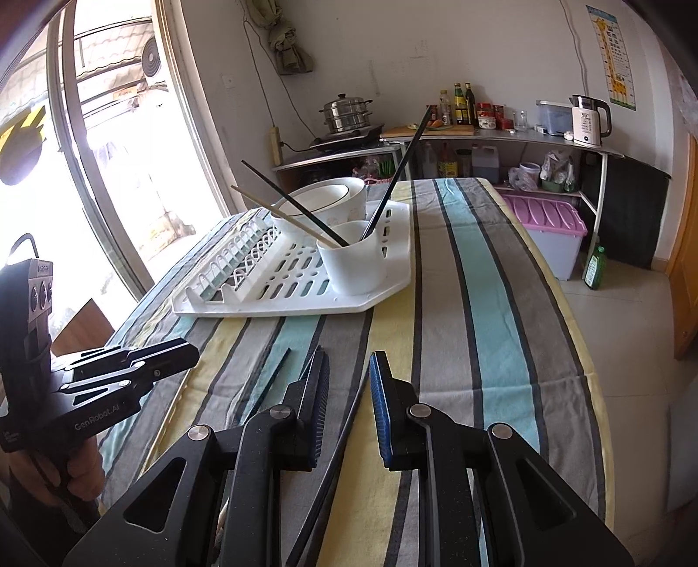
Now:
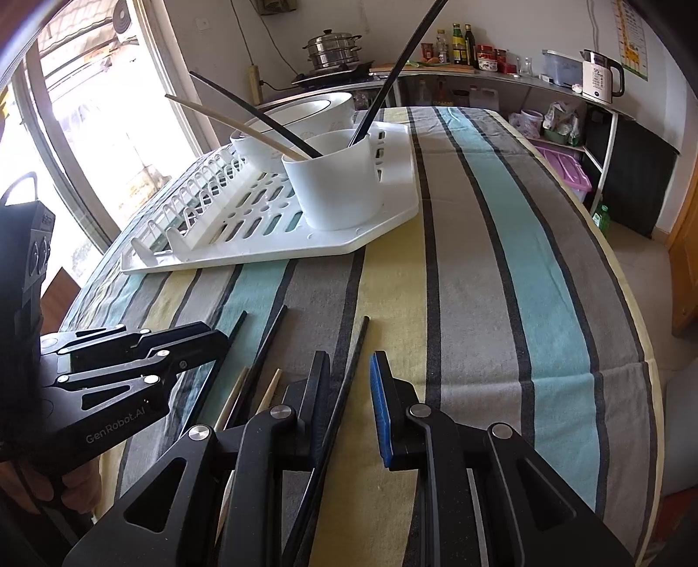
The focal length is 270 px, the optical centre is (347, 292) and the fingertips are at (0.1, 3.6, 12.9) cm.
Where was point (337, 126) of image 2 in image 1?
[355, 213]
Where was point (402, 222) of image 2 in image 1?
[399, 289]
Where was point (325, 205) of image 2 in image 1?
[347, 278]
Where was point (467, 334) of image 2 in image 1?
[439, 362]
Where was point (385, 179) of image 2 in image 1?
[389, 255]
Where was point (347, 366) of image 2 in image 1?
[359, 389]
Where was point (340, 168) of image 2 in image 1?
[357, 253]
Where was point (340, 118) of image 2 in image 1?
[356, 205]
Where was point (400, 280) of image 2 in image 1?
[396, 328]
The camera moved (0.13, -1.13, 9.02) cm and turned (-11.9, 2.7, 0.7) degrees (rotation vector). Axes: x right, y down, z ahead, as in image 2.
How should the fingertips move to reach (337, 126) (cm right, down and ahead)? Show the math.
Match in image 1: (355, 213)
Lens distortion: too large to triangulate
Depth by eye ~ 24.2 cm
Right of the camera ~ -1.0 cm
Down from the camera ~ -17.4 cm
From the fingertips = (right, down, depth) - fingertips = (-1.0, -17.4, 24.2) - (0.1, 3.6, 12.9) = (-1.1, -21.0, 11.3) cm
Between the fingers? no
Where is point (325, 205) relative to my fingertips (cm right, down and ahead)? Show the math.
Match in image 1: (347, 278)
Lens distortion: too large to triangulate
Depth by eye ~ 18.4 cm
Right of the camera ~ -1.5 cm
Down from the camera ~ -6.2 cm
From the fingertips = (right, down, depth) - fingertips = (-1.5, -6.2, 18.4) - (0.1, 3.6, 12.9) = (-1.6, -9.8, 5.5) cm
Between the fingers? no
